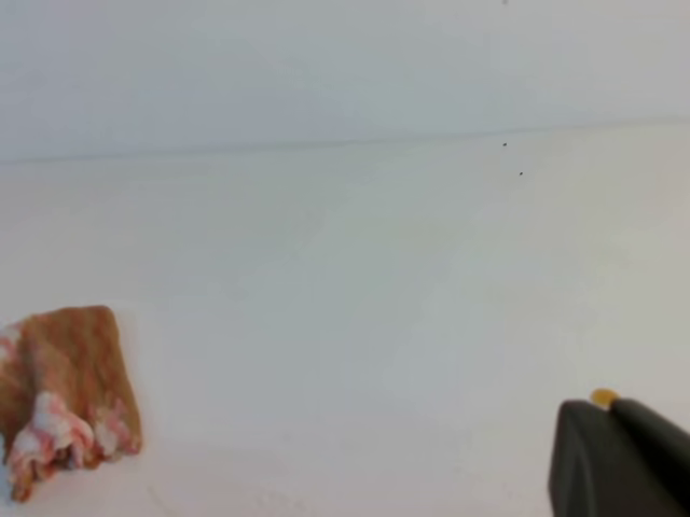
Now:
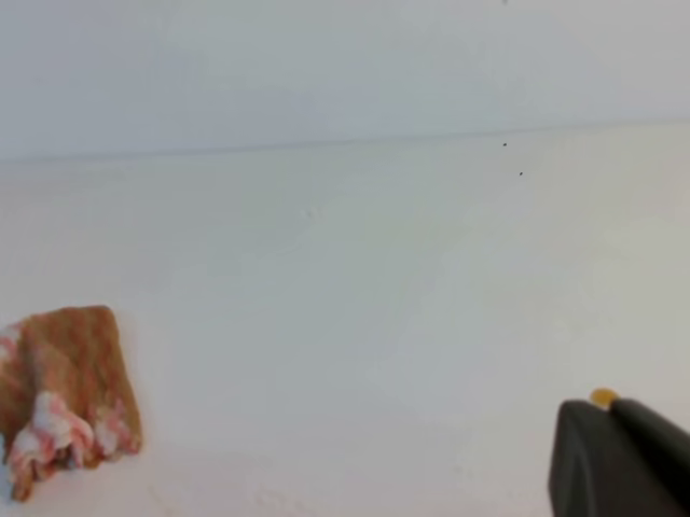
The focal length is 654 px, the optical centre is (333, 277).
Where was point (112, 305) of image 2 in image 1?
[111, 305]
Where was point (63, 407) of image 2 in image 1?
[62, 407]
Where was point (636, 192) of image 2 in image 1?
[636, 193]
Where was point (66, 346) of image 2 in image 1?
[66, 346]
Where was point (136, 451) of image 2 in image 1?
[136, 452]
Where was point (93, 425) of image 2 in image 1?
[93, 426]
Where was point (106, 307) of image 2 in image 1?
[105, 307]
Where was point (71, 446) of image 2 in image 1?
[71, 446]
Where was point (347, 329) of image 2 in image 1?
[348, 329]
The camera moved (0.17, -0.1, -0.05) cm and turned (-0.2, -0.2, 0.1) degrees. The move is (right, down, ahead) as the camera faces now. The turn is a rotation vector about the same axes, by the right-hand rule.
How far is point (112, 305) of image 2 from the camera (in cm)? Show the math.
Match in image 1: (111, 305)
Lens distortion: small
With the camera's turn undone = (111, 305) rotated by (0.2, 0.2, -0.1) degrees = (114, 303)
Disparity in x = 114 - 112 = 2 px, too small to triangulate
Depth: about 40.6 cm
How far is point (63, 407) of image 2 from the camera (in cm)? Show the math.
Match in image 1: (62, 407)
Lens distortion: small
With the camera's turn undone = (62, 407) rotated by (0.2, 0.2, -0.1) degrees = (65, 405)
Disparity in x = 65 - 63 = 2 px, too small to triangulate
Depth: about 31.1 cm
